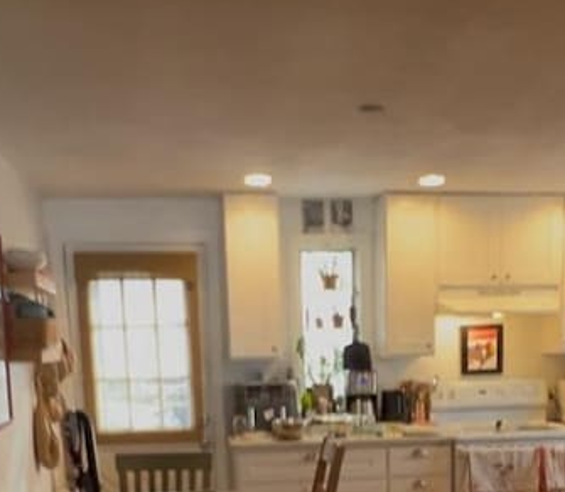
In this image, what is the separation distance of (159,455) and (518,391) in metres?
2.32

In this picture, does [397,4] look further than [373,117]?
No

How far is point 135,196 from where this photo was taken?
3.90 m

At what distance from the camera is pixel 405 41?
5.56 ft

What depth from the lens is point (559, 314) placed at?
3838mm

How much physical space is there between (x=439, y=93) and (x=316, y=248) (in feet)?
6.73

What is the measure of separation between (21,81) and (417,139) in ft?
4.84

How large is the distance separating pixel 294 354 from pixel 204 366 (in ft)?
1.84

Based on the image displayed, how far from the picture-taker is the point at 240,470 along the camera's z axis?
11.1 ft

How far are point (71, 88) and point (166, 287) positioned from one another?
6.50ft

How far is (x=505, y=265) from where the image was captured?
12.6 ft

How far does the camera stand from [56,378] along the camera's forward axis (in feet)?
10.4

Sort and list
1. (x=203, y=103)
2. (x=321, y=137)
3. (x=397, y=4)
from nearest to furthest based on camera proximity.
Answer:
(x=397, y=4), (x=203, y=103), (x=321, y=137)

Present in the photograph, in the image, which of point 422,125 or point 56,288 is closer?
point 422,125

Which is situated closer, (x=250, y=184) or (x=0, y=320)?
(x=0, y=320)

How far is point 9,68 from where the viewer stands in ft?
6.27

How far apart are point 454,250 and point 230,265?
53.4 inches

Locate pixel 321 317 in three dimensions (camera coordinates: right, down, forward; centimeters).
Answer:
(25, 46, 404)

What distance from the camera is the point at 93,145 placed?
9.02 feet

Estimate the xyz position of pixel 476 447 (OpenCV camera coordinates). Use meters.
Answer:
(1.09, 1.13, 3.40)

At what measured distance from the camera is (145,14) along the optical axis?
157 centimetres

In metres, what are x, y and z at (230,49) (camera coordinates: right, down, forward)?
(-0.13, -0.51, 1.76)

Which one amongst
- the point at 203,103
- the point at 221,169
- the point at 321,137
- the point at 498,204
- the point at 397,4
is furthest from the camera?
the point at 498,204
